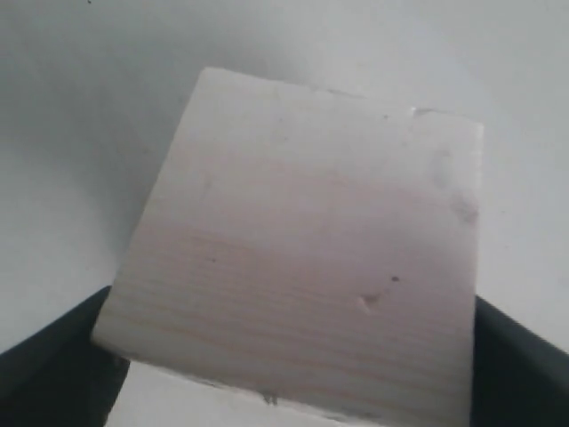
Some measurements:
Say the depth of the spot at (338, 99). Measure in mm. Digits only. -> 118
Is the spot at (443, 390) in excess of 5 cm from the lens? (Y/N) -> Y
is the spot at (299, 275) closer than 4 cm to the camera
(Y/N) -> N
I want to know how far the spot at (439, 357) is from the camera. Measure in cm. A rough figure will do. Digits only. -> 9
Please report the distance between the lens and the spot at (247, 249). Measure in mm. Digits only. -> 99
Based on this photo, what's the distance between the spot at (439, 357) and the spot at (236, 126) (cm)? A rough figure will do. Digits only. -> 7
